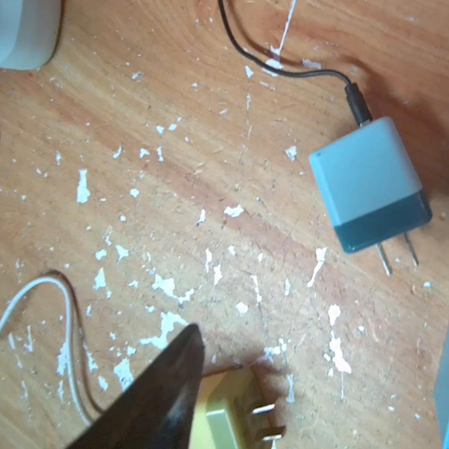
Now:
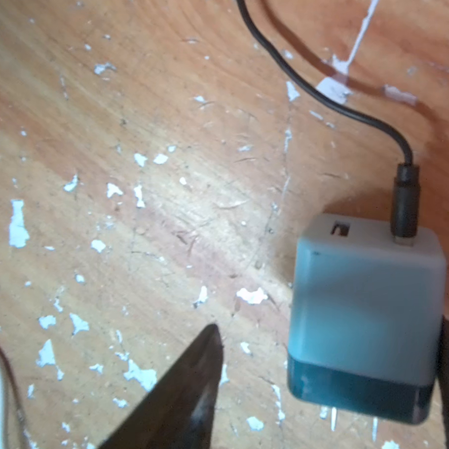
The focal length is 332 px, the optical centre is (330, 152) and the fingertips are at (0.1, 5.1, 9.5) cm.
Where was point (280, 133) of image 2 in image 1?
[244, 99]
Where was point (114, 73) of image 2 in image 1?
[143, 77]
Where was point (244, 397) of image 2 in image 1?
[233, 288]
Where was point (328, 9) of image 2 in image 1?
[265, 20]
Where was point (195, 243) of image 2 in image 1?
[195, 180]
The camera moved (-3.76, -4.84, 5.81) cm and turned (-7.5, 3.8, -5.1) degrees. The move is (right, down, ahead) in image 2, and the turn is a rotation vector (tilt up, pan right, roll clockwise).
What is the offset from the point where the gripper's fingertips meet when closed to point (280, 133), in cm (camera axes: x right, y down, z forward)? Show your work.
In image 1: (244, 99)
Lens distortion: small
Without the rotation = (244, 99) rotated by (7.5, -3.8, 5.1) degrees = (224, 43)
Parallax in y = 43 − 133 = -90 px
Pixels from centre = 43 − 152 = -109 px
Depth = (focal length × move down − pixels from centre × move ahead) ÷ parallax = (332 × (-4.84) − (-109) × 5.81) ÷ (-90) = (-1606.88 − (-633.29)) ÷ (-90) = -973.59 ÷ (-90) = 10.8 cm
Right of the camera = (x − centre x) × depth ÷ focal length = (280 − 330) × 10.8 ÷ 332 = -1.6 cm
Down from the camera = (y − centre y) × depth ÷ focal length = (133 − 152) × 10.8 ÷ 332 = -0.6 cm
Offset = (right, down, depth) − fingertips = (-1.6, -0.6, 10.8) − (0.1, 5.1, 9.5) = (-1.7, -5.7, 1.3) cm
Would the fingertips close on that exact spot? no
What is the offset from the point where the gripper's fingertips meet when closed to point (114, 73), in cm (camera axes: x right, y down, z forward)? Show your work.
In image 1: (143, 77)
Lens distortion: small
Without the rotation = (143, 77) rotated by (7.5, -3.8, 5.1) degrees = (114, 6)
Parallax in y = 6 − 73 = -67 px
Pixels from centre = 6 − 152 = -146 px
Depth = (focal length × move down − pixels from centre × move ahead) ÷ parallax = (332 × (-4.84) − (-146) × 5.81) ÷ (-67) = (-1606.88 − (-848.26)) ÷ (-67) = -758.62 ÷ (-67) = 11.3 cm
Right of the camera ≈ -7.3 cm
Down from the camera ≈ -2.5 cm
Offset = (right, down, depth) − fingertips = (-7.3, -2.5, 11.3) − (0.1, 5.1, 9.5) = (-7.4, -7.6, 1.8) cm
Would the fingertips close on that exact spot? no
